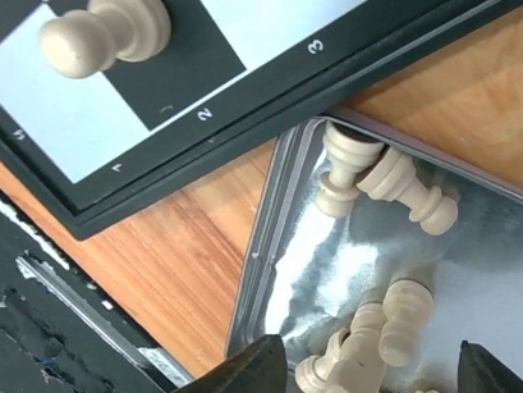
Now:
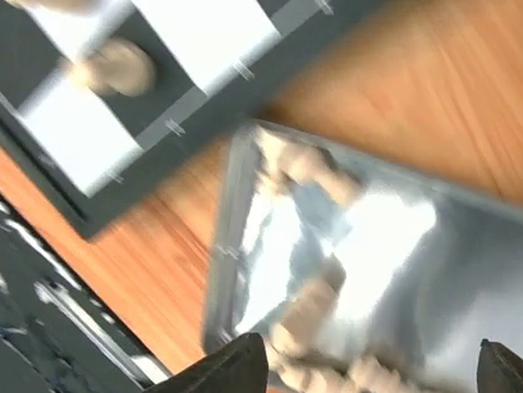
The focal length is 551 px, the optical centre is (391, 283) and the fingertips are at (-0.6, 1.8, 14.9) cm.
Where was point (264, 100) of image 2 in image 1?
[344, 95]
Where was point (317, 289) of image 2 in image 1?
[374, 315]
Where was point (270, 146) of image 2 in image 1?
[340, 151]
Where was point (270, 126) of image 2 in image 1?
[345, 124]
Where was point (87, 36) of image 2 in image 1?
out of view
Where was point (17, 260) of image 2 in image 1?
out of view
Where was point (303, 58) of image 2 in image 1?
[409, 38]
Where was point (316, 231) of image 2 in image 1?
[381, 247]
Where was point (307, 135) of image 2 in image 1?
[391, 136]
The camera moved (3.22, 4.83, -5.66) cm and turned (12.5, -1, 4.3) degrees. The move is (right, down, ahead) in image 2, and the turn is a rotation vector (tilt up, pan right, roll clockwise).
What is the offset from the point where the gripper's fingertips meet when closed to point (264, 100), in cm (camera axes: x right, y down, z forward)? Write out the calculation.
Match in image 1: (344, 95)
Lens distortion: small
Without the rotation = (344, 95) rotated by (-12.5, 1, -4.3) degrees = (347, 225)
Disparity in y = 225 - 100 = 125 px
Pixels from centre = 225 - 283 = -58 px
Depth = (focal length × move down - pixels from centre × move ahead) / disparity = (551 × 4.83 - (-58) × (-5.66)) / 125 = (2661.33 - 328.28) / 125 = 2333.05 / 125 = 18.7 cm
Right of the camera = (x - centre x) × depth / focal length = (264 - 391) × 18.7 / 551 = -4.3 cm
Down from the camera = (y - centre y) × depth / focal length = (100 - 283) × 18.7 / 551 = -6.2 cm
Offset = (right, down, depth) - fingertips = (-4.3, -6.2, 18.7) - (-0.6, 1.8, 14.9) = (-3.7, -8.0, 3.8) cm
Between the fingers? no
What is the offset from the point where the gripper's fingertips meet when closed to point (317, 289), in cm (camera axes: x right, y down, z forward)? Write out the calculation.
Match in image 1: (374, 315)
Lens distortion: small
Without the rotation = (374, 315) rotated by (-12.5, 1, -4.3) degrees = (390, 440)
Disparity in y = 440 - 289 = 151 px
Pixels from centre = 440 - 283 = 157 px
Depth = (focal length × move down - pixels from centre × move ahead) / disparity = (551 × 4.83 - 157 × (-5.66)) / 151 = (2661.33 - (-888.62)) / 151 = 3549.95 / 151 = 23.5 cm
Right of the camera = (x - centre x) × depth / focal length = (317 - 391) × 23.5 / 551 = -3.2 cm
Down from the camera = (y - centre y) × depth / focal length = (289 - 283) × 23.5 / 551 = 0.3 cm
Offset = (right, down, depth) - fingertips = (-3.2, 0.3, 23.5) - (-0.6, 1.8, 14.9) = (-2.6, -1.5, 8.6) cm
Between the fingers? no
